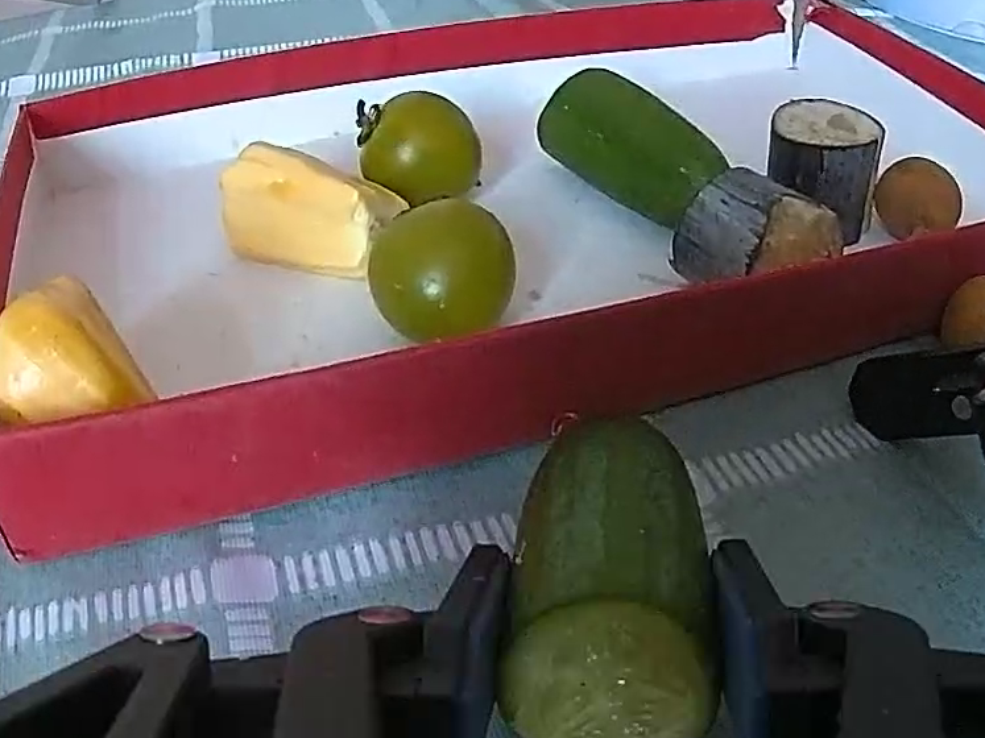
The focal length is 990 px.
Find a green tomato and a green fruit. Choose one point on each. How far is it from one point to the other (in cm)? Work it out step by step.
Green tomato: at (439, 258), depth ≈ 22.0 cm
Green fruit: at (418, 140), depth ≈ 27.5 cm
Offset across the image ≈ 4.2 cm
Depth offset = 27.5 - 22.0 = 5.5 cm
Straight-line distance = sqrt(offset across the image^2 + depth offset^2) = sqrt(4.2^2 + 5.5^2) = 6.9 cm
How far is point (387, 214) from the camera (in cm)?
25.5
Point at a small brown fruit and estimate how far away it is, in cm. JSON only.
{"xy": [917, 193], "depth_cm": 28.1}
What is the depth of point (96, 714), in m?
0.080
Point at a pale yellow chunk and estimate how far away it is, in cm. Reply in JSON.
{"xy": [293, 211], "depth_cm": 24.9}
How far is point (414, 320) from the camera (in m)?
0.221
